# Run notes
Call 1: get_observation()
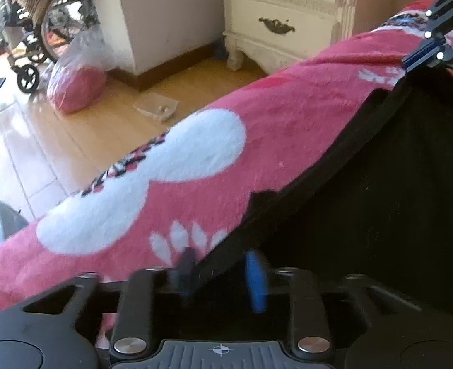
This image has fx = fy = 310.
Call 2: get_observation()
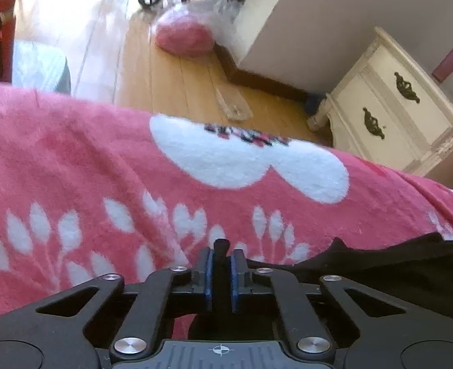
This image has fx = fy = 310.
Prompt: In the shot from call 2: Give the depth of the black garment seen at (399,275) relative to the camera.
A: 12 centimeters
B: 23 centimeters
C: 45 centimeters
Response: B

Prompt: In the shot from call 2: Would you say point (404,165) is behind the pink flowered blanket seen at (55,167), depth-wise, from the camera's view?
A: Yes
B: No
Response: A

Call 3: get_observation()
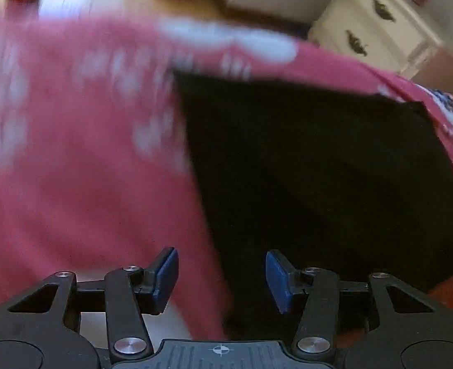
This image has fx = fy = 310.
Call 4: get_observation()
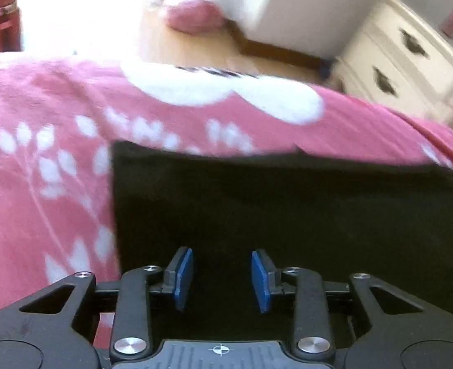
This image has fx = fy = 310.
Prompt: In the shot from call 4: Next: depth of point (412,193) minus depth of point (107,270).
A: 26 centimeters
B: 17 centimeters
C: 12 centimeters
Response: C

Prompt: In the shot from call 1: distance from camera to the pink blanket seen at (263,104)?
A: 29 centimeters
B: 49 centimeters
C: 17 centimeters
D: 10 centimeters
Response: A

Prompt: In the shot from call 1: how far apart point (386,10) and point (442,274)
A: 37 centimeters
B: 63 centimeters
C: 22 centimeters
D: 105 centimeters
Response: D

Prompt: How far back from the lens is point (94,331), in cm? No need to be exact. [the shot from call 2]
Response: 7 centimeters.

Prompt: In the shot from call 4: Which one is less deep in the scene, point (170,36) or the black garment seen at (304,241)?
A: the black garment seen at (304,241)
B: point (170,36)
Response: A

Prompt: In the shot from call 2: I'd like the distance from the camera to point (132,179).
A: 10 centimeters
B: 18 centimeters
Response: B

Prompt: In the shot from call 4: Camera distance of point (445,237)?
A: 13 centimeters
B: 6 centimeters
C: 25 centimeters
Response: C

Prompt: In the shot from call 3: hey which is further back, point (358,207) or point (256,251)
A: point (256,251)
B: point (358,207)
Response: B

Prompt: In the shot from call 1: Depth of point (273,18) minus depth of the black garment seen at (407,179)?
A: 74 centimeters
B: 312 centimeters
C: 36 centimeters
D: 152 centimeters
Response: A

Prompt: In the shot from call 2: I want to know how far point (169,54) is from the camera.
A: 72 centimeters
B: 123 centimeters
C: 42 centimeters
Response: B

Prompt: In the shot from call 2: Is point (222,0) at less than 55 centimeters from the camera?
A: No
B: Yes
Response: A

